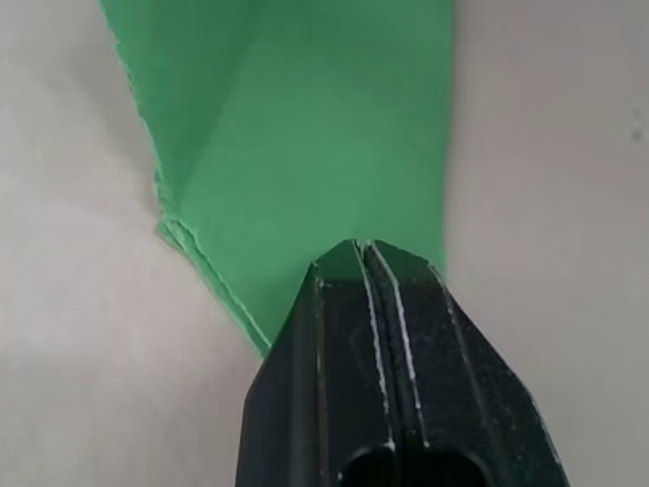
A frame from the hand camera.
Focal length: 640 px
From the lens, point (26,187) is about 0.105 meters away.
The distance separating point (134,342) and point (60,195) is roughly 0.029 meters.
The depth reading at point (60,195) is 0.105 meters.
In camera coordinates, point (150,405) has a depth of 0.092 meters.
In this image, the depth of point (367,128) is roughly 0.118 meters.
